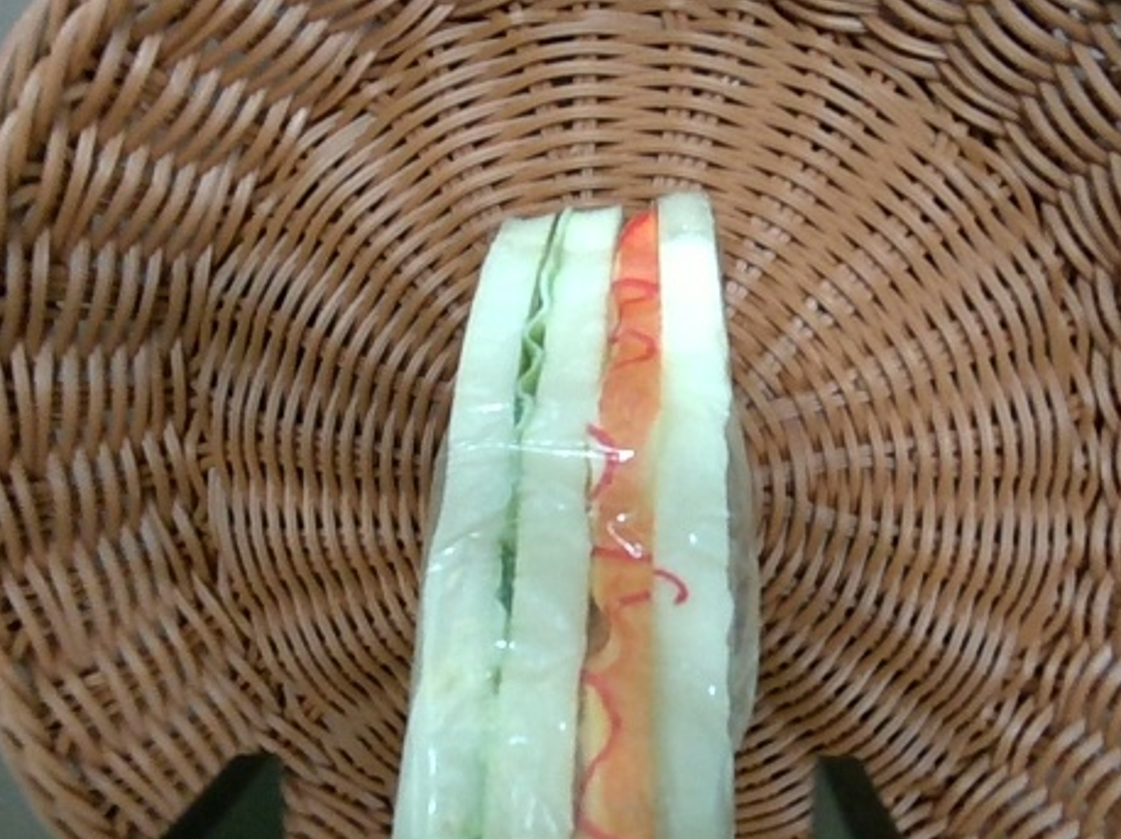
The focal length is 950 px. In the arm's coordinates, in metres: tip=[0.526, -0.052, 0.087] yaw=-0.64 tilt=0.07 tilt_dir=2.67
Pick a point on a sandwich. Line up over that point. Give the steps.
Sandwich: pixel (583, 632)
Where the gripper would land: (555, 776)
Gap right in the image ≈ 0.006 m
Gap up in the image ≈ 0.028 m
Image right, in the arm's axes = (cos(yaw), sin(yaw)) = (cos(-0.64), sin(-0.64)) = (0.802, -0.597)
Image up, in the arm's axes = (-sin(yaw), cos(yaw)) = (0.597, 0.802)
Move = gap right · image right + gap up · image up = 0.006 · (0.802, -0.597) + 0.028 · (0.597, 0.802) = (0.022, 0.019) m
Goal = tip + move = (0.526, -0.052) + (0.022, 0.019) = (0.548, -0.033) m
Length of the move = √(0.022² + 0.019²) = 0.029 m
Already lined up (within 0.02 m)? 0.029 ≥ 0.02, so no
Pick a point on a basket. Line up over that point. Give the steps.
Basket: pixel (1109, 363)
Where the gripper would land: (555, 776)
Gap right in the image ≈ 0.115 m
Gap up in the image ≈ 0.066 m
Image right, in the arm's axes = (cos(yaw), sin(yaw)) = (cos(-0.64), sin(-0.64)) = (0.802, -0.597)
Image up, in the arm's axes = (-sin(yaw), cos(yaw)) = (0.597, 0.802)
Move = gap right · image right + gap up · image up = 0.115 · (0.802, -0.597) + 0.066 · (0.597, 0.802) = (0.132, -0.016) m
Goal = tip + move = (0.526, -0.052) + (0.132, -0.016) = (0.658, -0.068) m
Length of the move = √(0.132² + (-0.016)²) = 0.133 m
Already lined up (within 0.02 m)? 0.133 ≥ 0.02, so no
